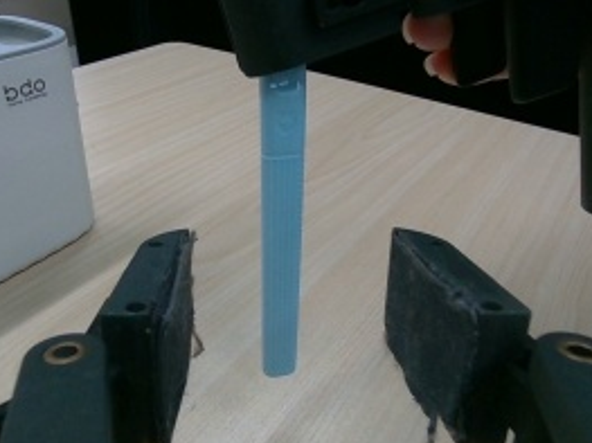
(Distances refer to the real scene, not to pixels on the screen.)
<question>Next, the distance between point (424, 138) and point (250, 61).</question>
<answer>33.5 centimetres.</answer>
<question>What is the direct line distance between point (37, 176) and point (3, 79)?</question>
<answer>5.0 centimetres.</answer>
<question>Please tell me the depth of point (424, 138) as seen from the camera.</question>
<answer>42.7 centimetres.</answer>
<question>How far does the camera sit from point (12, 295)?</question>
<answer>23.2 centimetres.</answer>
